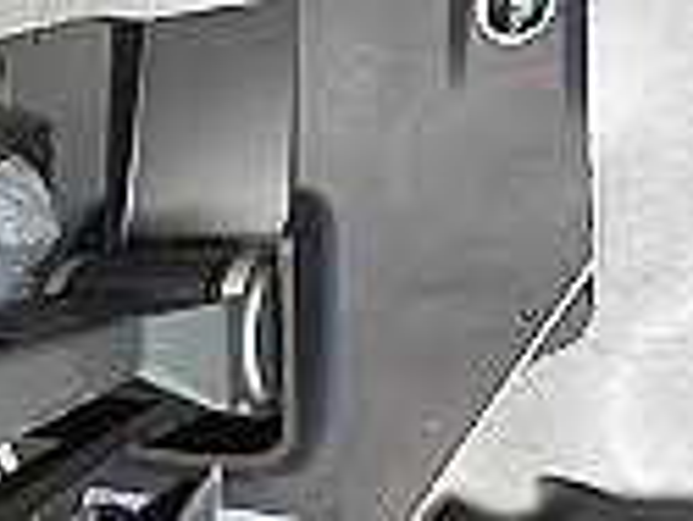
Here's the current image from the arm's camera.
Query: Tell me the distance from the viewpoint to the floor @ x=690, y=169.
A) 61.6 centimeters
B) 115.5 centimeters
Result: A) 61.6 centimeters
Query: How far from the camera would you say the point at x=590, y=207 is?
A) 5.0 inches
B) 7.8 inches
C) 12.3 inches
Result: C) 12.3 inches
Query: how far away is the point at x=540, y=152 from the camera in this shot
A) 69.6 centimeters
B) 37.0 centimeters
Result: B) 37.0 centimeters
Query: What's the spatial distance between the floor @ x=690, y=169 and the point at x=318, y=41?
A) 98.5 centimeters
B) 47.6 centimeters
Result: B) 47.6 centimeters
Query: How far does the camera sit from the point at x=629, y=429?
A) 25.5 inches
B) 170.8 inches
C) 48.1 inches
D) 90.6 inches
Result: A) 25.5 inches
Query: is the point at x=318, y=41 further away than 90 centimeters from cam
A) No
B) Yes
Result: A) No
